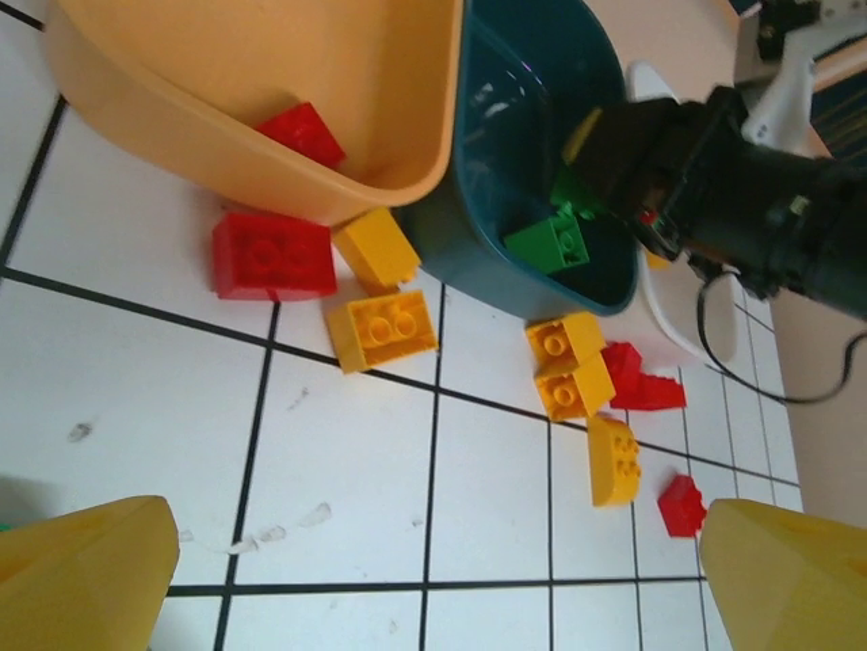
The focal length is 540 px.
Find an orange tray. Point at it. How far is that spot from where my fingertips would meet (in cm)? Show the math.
Where the fingertips would meet: pixel (439, 523), depth: about 9.4 cm
Orange tray: pixel (271, 69), depth: about 27.0 cm
Ahead = object depth - fingertip depth = 27.0 - 9.4 = 17.6 cm
Right of the fingertips: about -8.2 cm
Down from the fingertips: about -16.5 cm
Total distance = sqrt(ahead^2 + right^2 + down^2) = sqrt(17.6^2 + (-8.2)^2 + (-16.5)^2) = 25.5 cm
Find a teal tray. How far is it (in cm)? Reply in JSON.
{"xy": [503, 122], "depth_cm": 39.7}
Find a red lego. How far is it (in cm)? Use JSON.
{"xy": [302, 133], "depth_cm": 25.2}
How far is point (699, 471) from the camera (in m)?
0.485
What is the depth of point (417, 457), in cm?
27.9
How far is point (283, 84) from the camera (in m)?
0.272
